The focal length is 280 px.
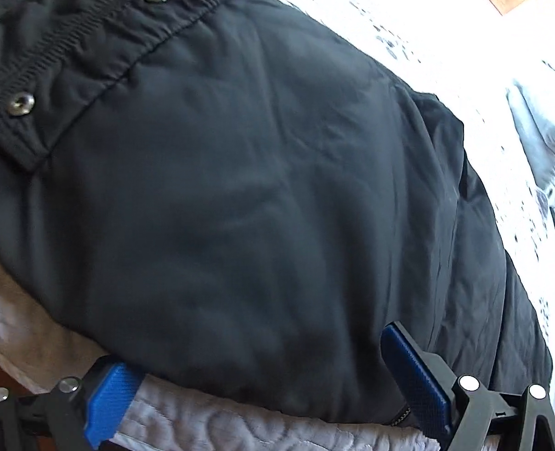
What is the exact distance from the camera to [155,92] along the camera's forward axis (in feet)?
0.314

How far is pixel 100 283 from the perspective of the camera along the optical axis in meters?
0.077

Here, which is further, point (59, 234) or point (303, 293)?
point (303, 293)

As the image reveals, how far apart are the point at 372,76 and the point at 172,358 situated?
0.212 m

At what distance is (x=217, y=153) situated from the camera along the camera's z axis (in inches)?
4.14

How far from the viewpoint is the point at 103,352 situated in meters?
0.104

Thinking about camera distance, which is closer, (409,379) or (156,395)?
(409,379)

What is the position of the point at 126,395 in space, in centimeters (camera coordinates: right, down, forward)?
(-5.3, 5.9, 7.5)

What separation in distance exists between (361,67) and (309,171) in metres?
0.110

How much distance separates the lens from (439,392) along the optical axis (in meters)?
0.064

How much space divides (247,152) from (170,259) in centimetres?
5.2

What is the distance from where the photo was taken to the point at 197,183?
0.327 feet

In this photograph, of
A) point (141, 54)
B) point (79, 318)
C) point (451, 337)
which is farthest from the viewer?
point (451, 337)

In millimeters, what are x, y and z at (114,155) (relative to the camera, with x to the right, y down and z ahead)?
(-57, -26, 86)

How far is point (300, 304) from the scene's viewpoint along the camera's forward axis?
115 millimetres

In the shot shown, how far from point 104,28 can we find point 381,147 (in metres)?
0.162

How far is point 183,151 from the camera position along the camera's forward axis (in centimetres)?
9.8

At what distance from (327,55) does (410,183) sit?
0.307ft

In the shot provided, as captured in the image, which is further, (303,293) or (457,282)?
(457,282)

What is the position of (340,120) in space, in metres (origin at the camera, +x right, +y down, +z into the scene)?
(0.034, -0.057, 0.142)

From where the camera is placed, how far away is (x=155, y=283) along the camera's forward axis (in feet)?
0.283

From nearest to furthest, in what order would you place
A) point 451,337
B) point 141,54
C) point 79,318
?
point 79,318 → point 141,54 → point 451,337

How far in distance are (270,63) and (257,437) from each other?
198mm
